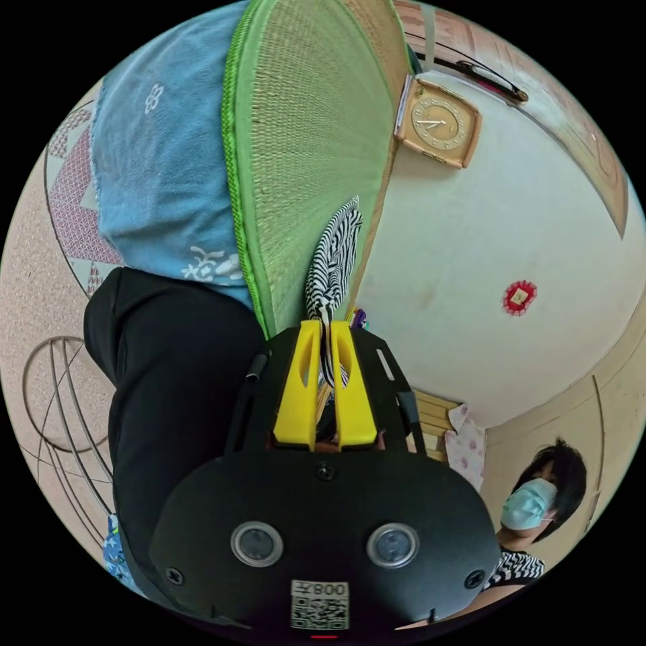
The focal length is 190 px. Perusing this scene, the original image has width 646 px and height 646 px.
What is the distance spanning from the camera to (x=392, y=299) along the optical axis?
119.8 cm

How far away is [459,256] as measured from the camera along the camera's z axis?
81.2 centimetres

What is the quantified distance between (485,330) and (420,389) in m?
1.001

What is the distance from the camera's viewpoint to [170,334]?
0.113 metres

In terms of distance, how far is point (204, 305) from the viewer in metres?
0.144

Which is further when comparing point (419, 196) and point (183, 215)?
point (419, 196)

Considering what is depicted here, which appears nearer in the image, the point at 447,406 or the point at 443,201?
the point at 443,201

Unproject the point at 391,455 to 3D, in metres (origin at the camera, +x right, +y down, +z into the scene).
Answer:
(0.021, 0.040, 0.051)

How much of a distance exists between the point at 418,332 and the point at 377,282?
1.623 ft

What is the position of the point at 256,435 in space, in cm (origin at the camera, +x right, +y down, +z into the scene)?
(-2.5, 3.9, 6.1)

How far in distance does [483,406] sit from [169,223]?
101.34 inches

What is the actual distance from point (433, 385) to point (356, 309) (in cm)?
115.3

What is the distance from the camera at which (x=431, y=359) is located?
4.738 ft

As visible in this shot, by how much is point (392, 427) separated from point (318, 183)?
0.805ft

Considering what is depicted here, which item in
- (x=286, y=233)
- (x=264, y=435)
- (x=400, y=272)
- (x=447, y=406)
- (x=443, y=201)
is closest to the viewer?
(x=264, y=435)

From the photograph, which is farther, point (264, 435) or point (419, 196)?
point (419, 196)

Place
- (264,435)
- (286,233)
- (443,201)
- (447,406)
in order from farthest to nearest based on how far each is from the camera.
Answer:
(447,406) > (443,201) > (286,233) > (264,435)

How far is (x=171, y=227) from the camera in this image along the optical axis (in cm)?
10.6

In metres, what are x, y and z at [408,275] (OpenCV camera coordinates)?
(0.488, -0.317, 1.029)

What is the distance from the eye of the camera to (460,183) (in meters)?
0.566

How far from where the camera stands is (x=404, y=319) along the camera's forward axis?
4.180 feet

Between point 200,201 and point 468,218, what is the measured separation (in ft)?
3.460

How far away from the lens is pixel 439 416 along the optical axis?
1.598 meters
